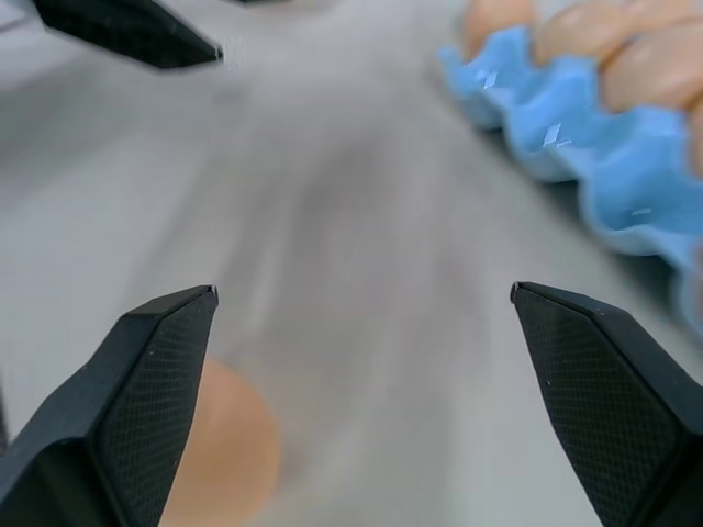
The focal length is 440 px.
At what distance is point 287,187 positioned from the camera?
8.29 inches

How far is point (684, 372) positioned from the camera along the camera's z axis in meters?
0.062

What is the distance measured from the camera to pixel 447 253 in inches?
7.29

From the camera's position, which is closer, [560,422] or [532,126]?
[560,422]

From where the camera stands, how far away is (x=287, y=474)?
0.418 ft

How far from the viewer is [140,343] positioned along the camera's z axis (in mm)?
67

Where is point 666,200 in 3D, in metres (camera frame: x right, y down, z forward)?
(0.128, -0.025, 0.171)

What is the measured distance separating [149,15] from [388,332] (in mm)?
152

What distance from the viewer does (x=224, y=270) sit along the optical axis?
0.595 ft

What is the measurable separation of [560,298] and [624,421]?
2.6 cm

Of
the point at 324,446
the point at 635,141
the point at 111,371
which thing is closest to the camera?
the point at 111,371

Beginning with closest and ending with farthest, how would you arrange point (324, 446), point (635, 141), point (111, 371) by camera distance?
1. point (111, 371)
2. point (324, 446)
3. point (635, 141)

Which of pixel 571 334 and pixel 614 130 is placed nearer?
pixel 571 334

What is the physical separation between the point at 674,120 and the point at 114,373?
0.724 ft

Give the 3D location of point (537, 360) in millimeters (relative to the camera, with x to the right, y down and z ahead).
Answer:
(41, 21, 92)

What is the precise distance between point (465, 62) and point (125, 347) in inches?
8.78

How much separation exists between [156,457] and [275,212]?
143mm

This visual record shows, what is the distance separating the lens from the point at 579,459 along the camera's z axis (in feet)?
0.246

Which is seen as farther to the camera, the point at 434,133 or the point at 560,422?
the point at 434,133

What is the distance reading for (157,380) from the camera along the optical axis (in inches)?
2.72

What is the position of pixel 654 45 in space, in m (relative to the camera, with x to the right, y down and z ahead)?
(0.142, -0.100, 0.198)

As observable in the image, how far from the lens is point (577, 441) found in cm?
7.6

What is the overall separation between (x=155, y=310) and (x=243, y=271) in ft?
0.344
